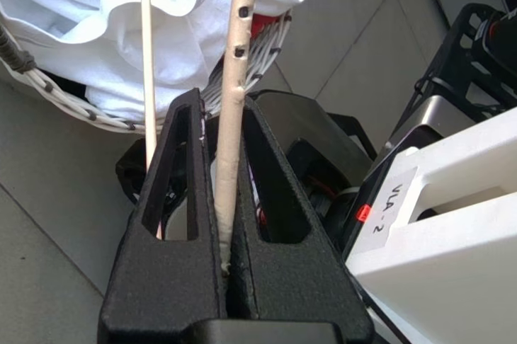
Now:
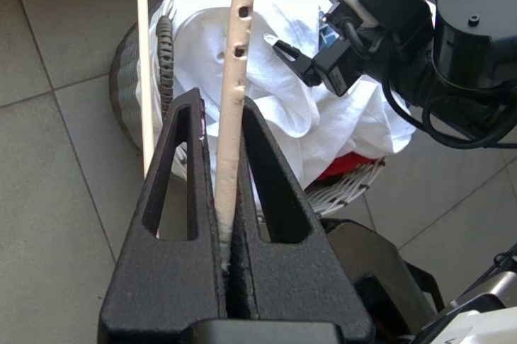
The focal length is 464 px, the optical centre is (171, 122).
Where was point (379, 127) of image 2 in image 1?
out of view
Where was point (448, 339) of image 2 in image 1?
[395, 186]
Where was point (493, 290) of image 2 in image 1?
[423, 120]
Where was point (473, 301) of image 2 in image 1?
[407, 137]
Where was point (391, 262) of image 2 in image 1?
[315, 119]
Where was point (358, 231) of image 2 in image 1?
[277, 99]
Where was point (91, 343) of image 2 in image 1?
[30, 307]
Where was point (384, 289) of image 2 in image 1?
[316, 149]
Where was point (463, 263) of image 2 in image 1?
[373, 93]
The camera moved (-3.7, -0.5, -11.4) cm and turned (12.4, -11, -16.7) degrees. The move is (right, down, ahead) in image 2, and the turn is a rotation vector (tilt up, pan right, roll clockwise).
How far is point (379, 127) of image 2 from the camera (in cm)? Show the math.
Match in image 1: out of view, so can't triangulate
Depth by eye ≈ 52.8 cm
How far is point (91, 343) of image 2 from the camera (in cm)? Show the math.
Match in image 1: (30, 307)
Lens distortion: small
Without the rotation = (30, 307) rotated by (-12.4, 11, 16.7) degrees = (49, 381)
Shift in x = 49 - 91 = -42 px
Pixels from centre = 49 - 171 = -122 px
Depth = (focal length * move right - pixels from centre * move ahead) / shift = (464 * (-3.7) - (-122) * (-11.4)) / (-42) = (-1716.8 - 1390.8) / (-42) = -3107.6 / (-42) = 74.0 cm
